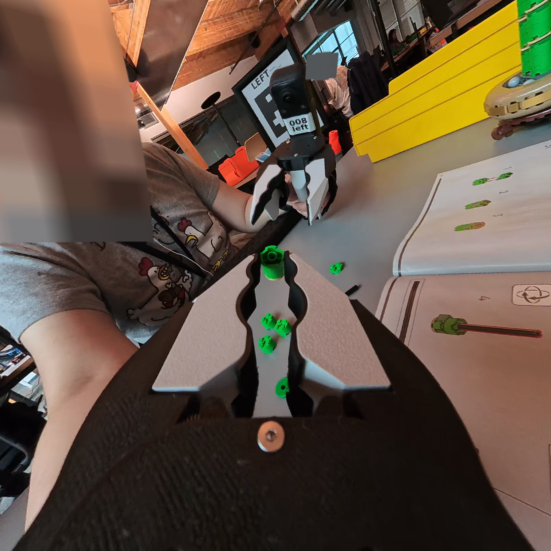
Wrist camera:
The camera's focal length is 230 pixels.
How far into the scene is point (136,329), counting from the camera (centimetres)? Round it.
about 47 cm
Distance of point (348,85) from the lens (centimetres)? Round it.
about 275 cm
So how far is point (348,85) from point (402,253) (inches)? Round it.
about 136 in
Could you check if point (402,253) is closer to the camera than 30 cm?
yep
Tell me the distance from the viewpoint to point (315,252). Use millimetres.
about 339 mm
